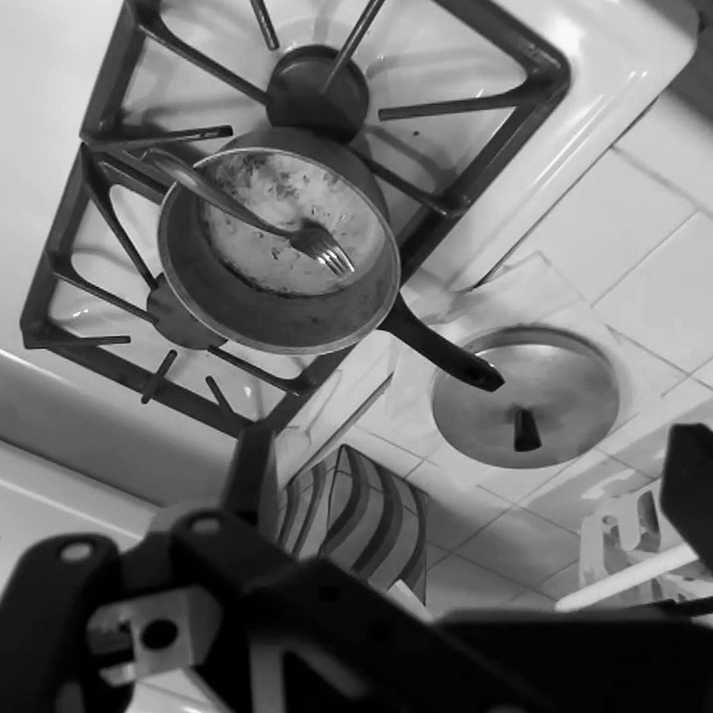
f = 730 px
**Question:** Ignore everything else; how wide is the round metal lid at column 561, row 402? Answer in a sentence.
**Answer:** The round metal lid at column 561, row 402 is roughly 15.6 cm across.

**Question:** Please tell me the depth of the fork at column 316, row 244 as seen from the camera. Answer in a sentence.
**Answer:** Looking through the camera, the fork at column 316, row 244 is about 52.3 cm away.

